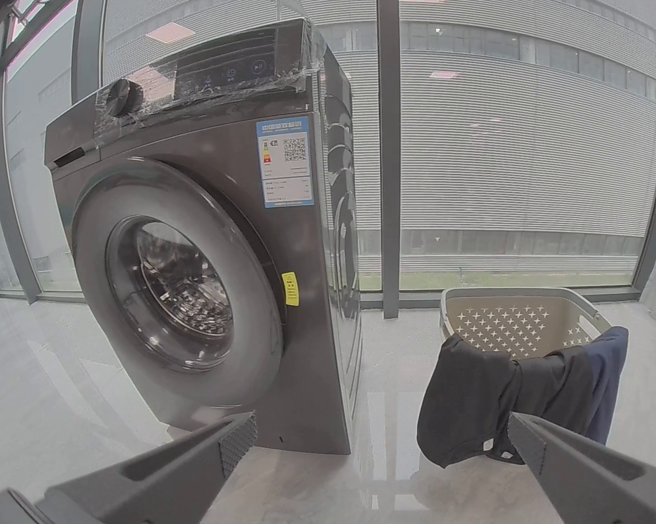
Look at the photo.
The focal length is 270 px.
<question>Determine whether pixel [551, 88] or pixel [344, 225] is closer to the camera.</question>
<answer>pixel [344, 225]</answer>
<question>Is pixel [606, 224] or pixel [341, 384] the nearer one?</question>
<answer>pixel [341, 384]</answer>
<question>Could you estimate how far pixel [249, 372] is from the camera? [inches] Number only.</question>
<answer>16.8</answer>
